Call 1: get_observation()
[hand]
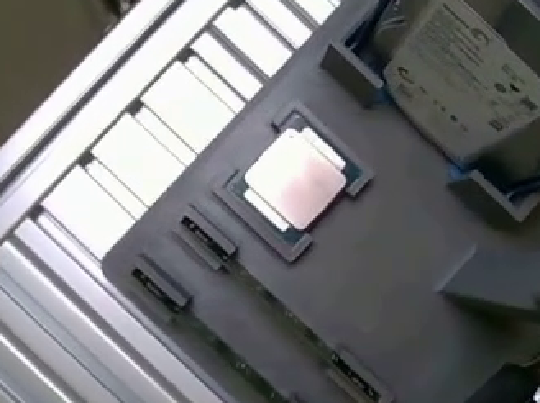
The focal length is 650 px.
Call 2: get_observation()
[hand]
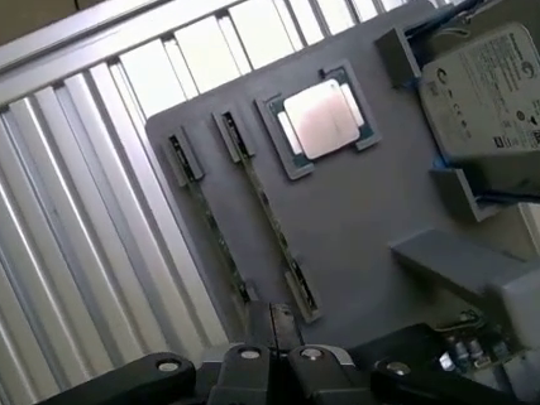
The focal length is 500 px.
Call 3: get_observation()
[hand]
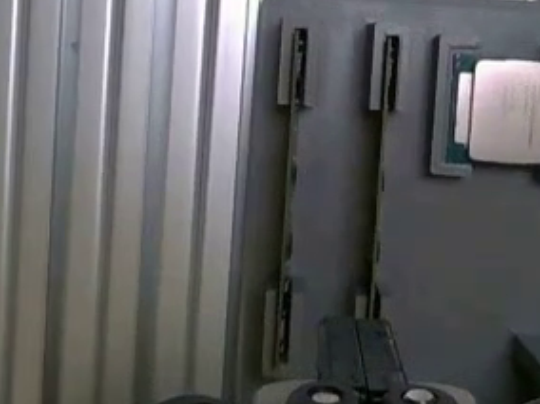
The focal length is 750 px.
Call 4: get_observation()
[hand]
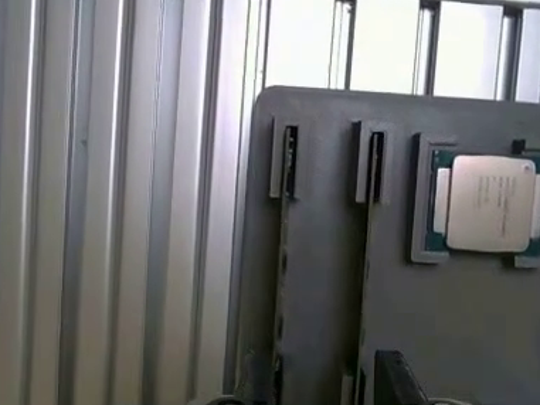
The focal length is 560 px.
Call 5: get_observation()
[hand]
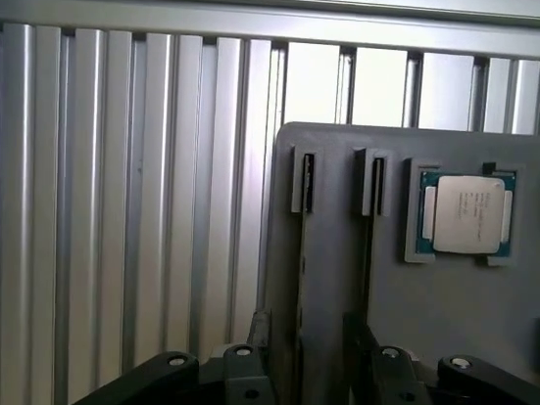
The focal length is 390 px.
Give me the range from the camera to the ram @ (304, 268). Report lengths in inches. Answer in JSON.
{"estimate_in": 8.6}

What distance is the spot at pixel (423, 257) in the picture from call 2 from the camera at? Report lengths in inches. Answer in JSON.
{"estimate_in": 11.7}

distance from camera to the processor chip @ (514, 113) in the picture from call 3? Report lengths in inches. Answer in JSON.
{"estimate_in": 11.8}

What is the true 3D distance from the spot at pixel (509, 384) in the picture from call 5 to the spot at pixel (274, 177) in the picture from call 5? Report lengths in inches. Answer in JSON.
{"estimate_in": 6.1}

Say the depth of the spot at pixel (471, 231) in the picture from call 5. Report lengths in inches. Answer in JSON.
{"estimate_in": 8.2}

